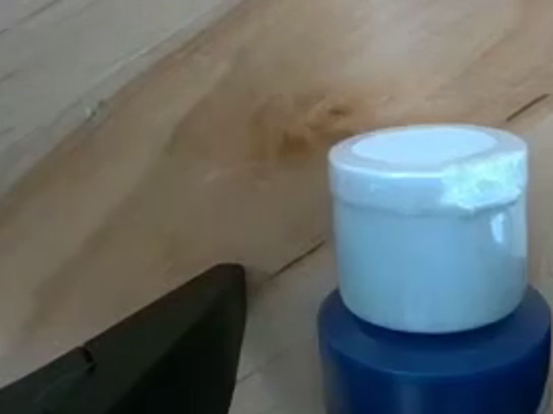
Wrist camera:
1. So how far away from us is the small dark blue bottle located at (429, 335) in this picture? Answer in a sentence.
It's 8.7 cm away.
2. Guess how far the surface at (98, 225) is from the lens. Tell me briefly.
Around 10.3 cm.
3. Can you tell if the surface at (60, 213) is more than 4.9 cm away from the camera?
yes
